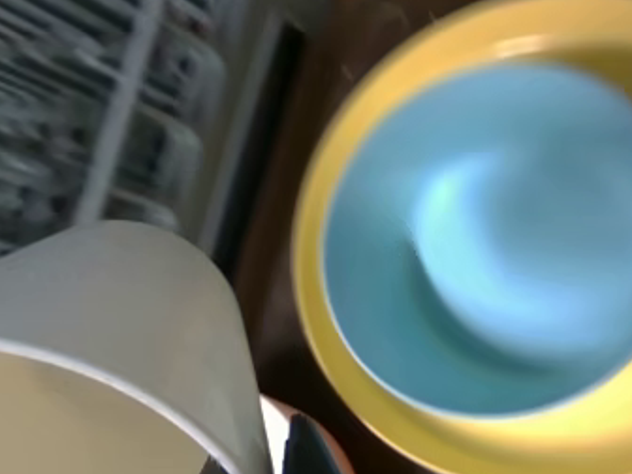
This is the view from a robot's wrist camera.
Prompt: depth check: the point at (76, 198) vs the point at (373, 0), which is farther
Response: point at (76, 198)

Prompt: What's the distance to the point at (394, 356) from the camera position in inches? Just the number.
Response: 9.2

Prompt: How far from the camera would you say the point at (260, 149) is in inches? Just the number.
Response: 12.5

